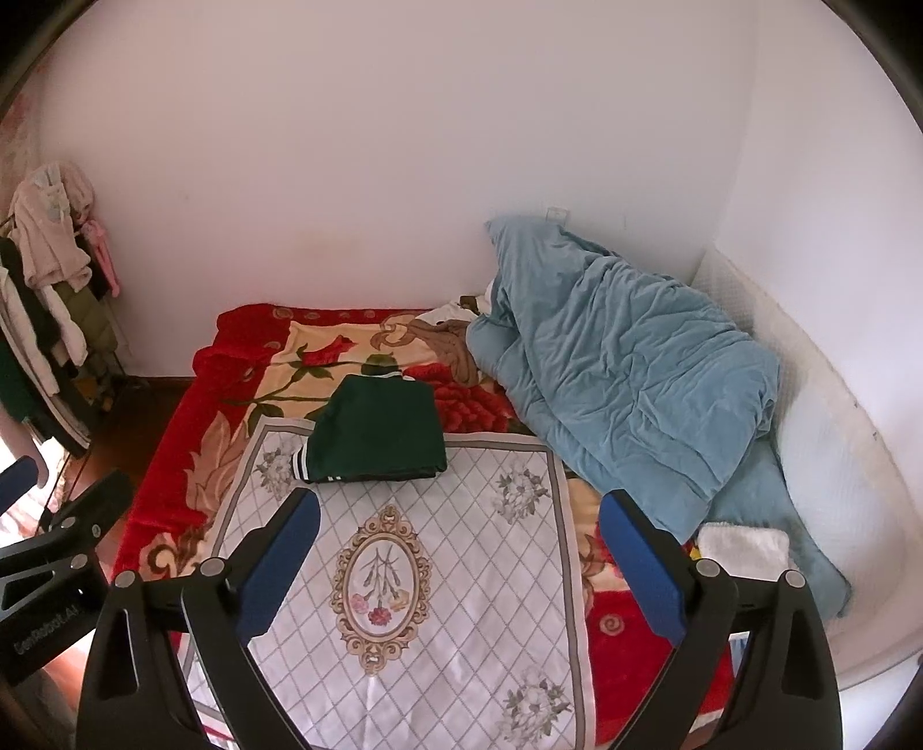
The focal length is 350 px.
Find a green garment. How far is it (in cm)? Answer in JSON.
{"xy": [379, 428], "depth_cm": 98.7}
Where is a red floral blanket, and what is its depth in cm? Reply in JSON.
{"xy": [274, 360], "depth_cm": 133.6}
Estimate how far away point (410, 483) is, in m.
1.025
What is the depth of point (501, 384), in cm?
126.5
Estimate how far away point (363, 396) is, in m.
1.041
